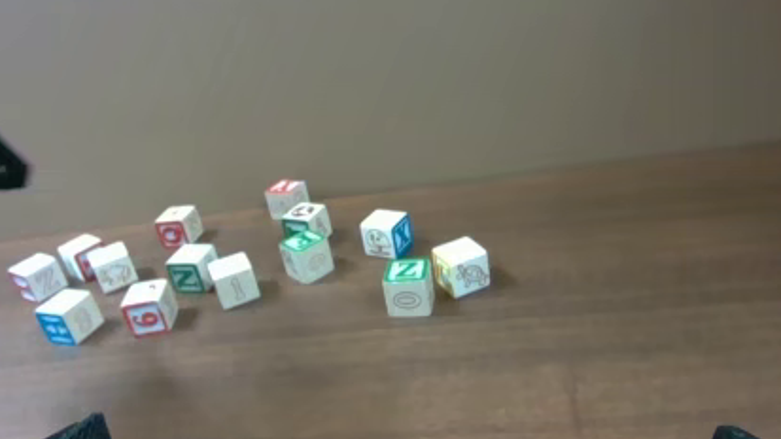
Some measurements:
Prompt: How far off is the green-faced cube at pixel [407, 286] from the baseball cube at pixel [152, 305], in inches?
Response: Around 8 inches, point to point.

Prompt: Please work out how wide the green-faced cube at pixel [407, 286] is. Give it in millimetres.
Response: Close to 34 millimetres.

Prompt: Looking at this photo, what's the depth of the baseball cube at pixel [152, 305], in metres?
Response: Approximately 0.45 metres.

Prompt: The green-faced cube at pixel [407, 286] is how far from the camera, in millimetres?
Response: It's roughly 425 millimetres from the lens.

